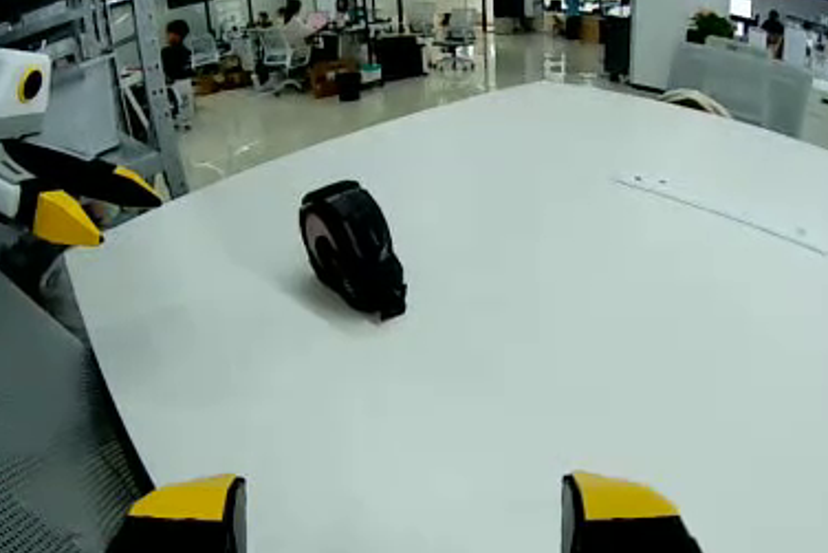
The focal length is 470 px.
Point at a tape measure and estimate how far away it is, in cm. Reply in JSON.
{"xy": [346, 239], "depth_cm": 32.7}
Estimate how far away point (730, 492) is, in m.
0.186
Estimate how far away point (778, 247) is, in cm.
38.6
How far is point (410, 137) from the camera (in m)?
0.737
